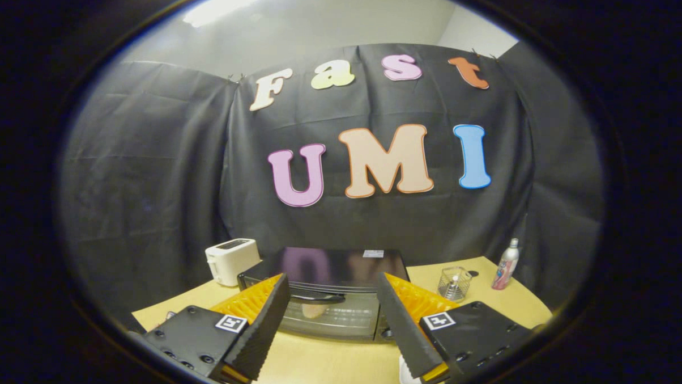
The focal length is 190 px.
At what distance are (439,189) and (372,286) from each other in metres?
0.537

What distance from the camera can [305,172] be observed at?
0.781m

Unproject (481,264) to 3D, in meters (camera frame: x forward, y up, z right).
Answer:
(0.529, -0.321, 0.570)

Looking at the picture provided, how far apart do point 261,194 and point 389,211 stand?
1.960 feet

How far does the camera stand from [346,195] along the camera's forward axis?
0.728 metres

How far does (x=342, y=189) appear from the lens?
0.733 m

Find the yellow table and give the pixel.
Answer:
(316, 364)

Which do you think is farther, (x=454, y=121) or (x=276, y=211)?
(x=276, y=211)

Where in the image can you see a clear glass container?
(454, 284)

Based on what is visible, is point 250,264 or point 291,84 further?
point 291,84

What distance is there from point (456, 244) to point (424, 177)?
34.3 cm

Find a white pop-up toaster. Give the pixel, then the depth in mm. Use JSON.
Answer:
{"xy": [231, 260], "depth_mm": 524}

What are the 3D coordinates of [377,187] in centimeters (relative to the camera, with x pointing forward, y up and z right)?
(69.6, 2.1, 13.9)

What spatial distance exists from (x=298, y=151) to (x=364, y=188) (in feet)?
1.127

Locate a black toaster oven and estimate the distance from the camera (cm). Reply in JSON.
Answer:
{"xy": [332, 269], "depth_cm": 34.0}

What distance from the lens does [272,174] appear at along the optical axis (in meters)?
0.833

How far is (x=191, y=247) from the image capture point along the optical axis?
2.222 feet

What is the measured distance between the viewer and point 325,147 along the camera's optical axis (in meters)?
0.743

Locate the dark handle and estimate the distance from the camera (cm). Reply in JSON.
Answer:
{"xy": [316, 298], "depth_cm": 24.1}

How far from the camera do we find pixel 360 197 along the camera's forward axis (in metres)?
0.713

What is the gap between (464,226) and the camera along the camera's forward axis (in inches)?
24.30

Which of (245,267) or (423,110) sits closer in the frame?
(245,267)

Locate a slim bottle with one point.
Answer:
(506, 265)
